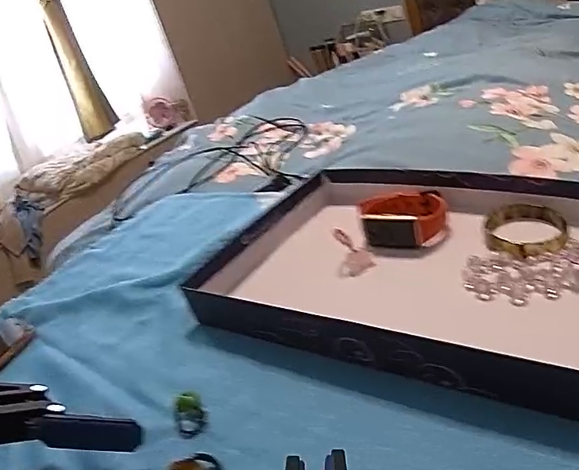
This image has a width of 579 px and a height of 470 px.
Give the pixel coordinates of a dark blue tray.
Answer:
(411, 349)

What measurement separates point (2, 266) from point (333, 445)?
2115 millimetres

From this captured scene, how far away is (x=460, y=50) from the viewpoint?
1456 mm

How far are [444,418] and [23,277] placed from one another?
2.169m

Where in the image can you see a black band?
(189, 410)

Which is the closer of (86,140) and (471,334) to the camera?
(471,334)

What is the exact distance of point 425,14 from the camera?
7.270 feet

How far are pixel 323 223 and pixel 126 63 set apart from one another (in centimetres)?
255.3

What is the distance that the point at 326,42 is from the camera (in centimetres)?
255.2

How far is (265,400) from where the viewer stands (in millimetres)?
252

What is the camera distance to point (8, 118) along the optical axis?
7.220 ft

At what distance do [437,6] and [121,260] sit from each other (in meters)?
2.200

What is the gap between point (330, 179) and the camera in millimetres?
444

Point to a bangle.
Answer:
(526,230)

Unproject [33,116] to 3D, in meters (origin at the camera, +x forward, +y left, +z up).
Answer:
(2.307, 1.339, 0.700)

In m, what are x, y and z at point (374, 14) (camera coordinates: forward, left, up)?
(2.493, -0.443, 1.247)

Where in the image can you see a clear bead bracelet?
[523,278]

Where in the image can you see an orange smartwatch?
[403,218]

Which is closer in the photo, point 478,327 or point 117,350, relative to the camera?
point 478,327

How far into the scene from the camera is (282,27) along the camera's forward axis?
2.939 m

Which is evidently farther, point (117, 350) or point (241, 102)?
point (241, 102)

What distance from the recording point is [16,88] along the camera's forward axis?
2.208 meters
